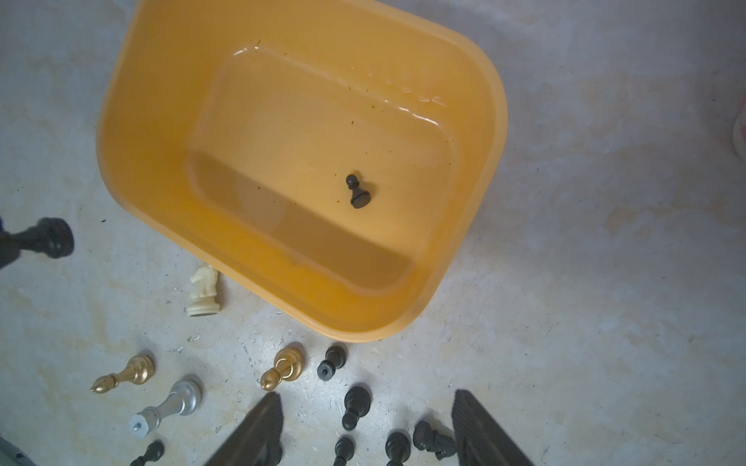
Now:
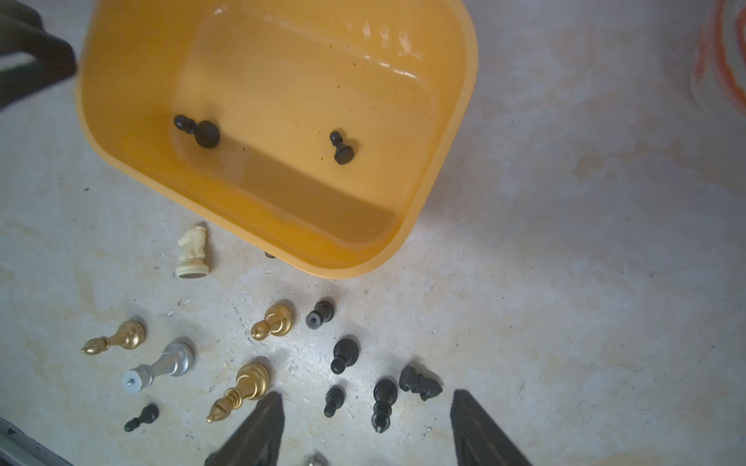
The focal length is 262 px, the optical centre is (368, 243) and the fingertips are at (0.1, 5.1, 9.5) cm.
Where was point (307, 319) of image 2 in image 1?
[319, 369]
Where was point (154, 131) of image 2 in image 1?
[169, 171]
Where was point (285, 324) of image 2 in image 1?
[295, 369]
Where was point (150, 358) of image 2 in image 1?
[158, 394]
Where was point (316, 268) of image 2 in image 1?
[331, 330]
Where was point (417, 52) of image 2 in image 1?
[439, 99]
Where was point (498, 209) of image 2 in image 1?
[521, 261]
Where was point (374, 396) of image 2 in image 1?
[386, 451]
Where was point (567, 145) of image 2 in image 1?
[597, 196]
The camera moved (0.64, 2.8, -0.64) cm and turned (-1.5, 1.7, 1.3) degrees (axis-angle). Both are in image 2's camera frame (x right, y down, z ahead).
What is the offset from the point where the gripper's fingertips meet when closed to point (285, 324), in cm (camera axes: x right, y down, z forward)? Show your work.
Match in image 1: (295, 369)
Lens distortion: small
With the camera's turn undone = (295, 369) rotated by (1.5, -1.7, -1.3) degrees = (290, 363)
Parallax in y = 363 - 324 = 39 px
Pixels from centre = 363 - 243 = 120 px
Depth = (focal length · move down - pixels from centre · move ahead) / parallax = (262 · 2.8 - 120 · (-0.64)) / 39 = (733.6 - (-76.8)) / 39 = 810.4 / 39 = 20.8 cm
Right of the camera ≈ -6.6 cm
Down from the camera ≈ 6.0 cm
Offset = (right, down, depth) - fingertips = (-6.6, 6.0, 20.8) - (0.1, 5.1, 9.5) = (-6.7, 0.9, 11.3) cm
Between the fingers? no
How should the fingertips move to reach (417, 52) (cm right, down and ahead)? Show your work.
Match in image 1: (439, 99)
Lens distortion: small, but non-square pixels can throw off triangulation
Depth ≈ 18.6 cm
Right of the camera ≈ 3.5 cm
Down from the camera ≈ -12.7 cm
Offset = (right, down, depth) - fingertips = (3.5, -12.7, 18.6) - (0.1, 5.1, 9.5) = (3.4, -17.8, 9.1) cm
Between the fingers? no
